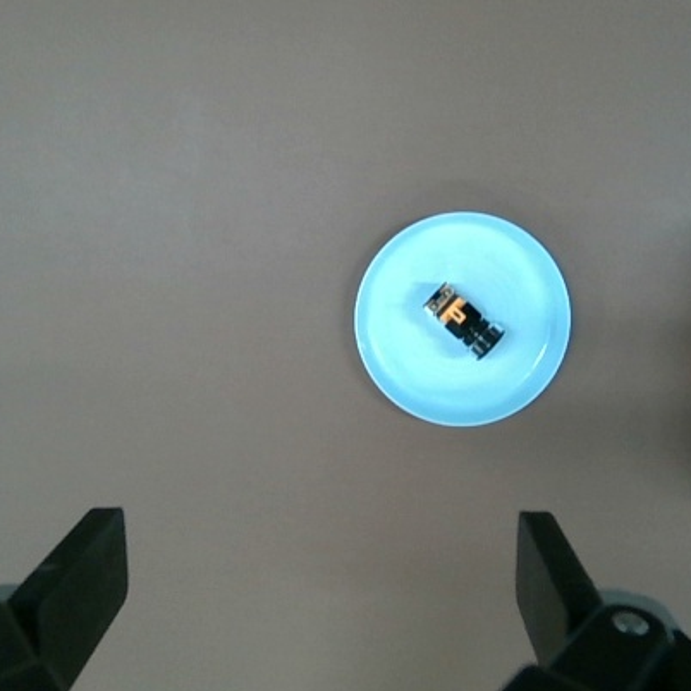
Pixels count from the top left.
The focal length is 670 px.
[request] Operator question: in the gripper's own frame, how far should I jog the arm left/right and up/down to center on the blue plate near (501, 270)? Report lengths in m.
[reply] Right by 0.130 m, up by 0.047 m
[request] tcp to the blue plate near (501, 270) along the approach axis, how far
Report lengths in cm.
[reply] Roughly 42.5 cm
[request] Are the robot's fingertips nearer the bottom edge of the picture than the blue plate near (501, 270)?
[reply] Yes
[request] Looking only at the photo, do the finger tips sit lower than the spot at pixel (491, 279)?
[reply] Yes
